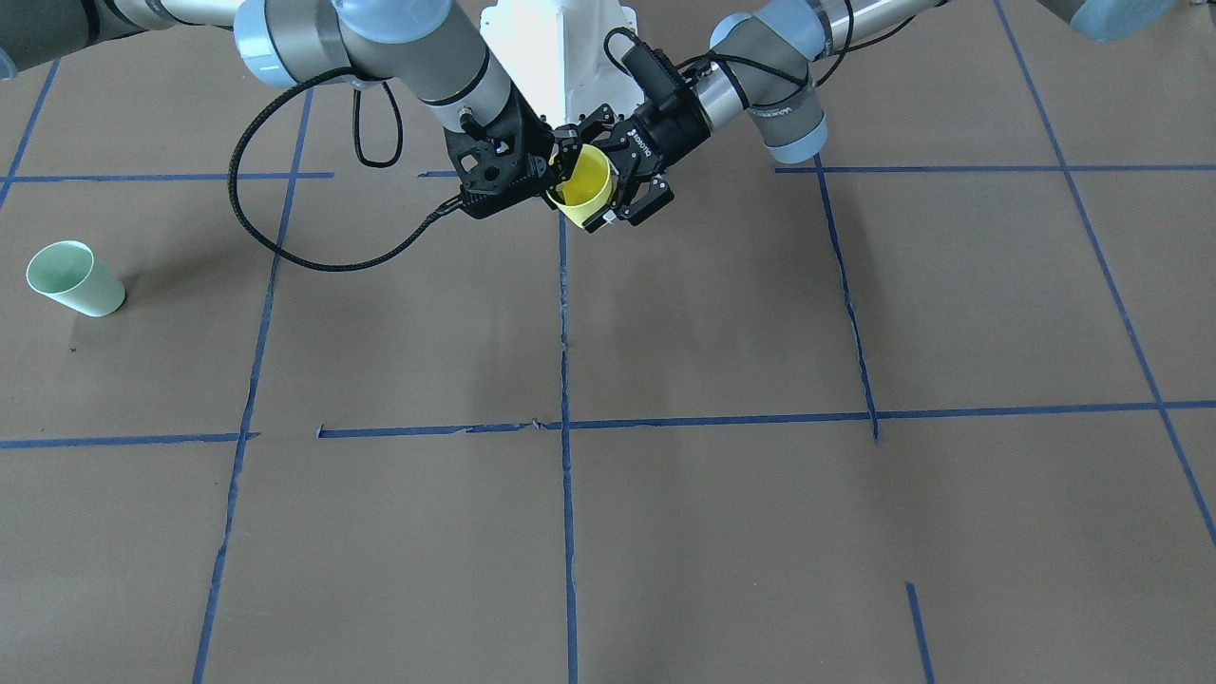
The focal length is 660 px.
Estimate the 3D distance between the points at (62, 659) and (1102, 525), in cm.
120.7
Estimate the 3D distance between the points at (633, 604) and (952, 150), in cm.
85.7
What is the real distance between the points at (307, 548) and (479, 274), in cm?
40.7
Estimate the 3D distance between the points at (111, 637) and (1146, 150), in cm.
159.6
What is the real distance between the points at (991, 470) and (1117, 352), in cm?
28.0
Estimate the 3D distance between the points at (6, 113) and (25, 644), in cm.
78.1
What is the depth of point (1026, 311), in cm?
93.0
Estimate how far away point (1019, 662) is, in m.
0.746
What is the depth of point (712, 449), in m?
0.831
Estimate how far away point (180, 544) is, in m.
0.756
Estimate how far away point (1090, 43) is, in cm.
117.1
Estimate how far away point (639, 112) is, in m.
0.720
